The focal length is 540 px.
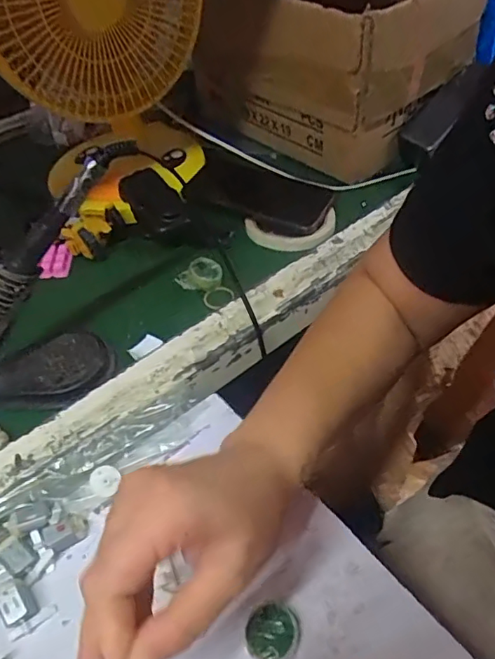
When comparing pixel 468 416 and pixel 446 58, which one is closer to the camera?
pixel 446 58

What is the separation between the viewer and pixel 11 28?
1.561 feet

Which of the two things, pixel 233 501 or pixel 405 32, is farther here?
pixel 405 32

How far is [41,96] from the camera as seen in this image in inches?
20.82

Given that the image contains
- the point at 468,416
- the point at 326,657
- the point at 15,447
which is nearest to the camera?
the point at 326,657

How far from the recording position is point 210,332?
19.45 inches

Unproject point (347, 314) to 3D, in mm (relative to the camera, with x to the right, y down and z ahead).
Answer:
(74, -11, 396)

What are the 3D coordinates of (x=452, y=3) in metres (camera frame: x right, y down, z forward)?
(0.219, -0.346, 0.578)

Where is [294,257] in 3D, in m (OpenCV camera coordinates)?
(0.052, -0.078, 0.594)

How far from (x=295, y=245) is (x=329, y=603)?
35.7 cm

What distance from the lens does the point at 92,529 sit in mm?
393

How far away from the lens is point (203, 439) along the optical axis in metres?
0.43

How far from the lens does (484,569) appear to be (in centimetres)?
40.3

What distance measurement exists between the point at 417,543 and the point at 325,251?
0.29m

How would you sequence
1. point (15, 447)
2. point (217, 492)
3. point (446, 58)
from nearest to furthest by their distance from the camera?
1. point (217, 492)
2. point (15, 447)
3. point (446, 58)

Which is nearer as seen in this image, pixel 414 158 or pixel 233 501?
pixel 233 501

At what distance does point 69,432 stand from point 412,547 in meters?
0.30

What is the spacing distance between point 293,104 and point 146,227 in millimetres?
229

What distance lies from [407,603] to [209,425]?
0.20 m

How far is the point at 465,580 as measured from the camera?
0.40m

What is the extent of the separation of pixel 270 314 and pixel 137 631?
320 mm

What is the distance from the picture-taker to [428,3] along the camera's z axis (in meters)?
0.55

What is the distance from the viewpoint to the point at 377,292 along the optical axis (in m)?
0.39
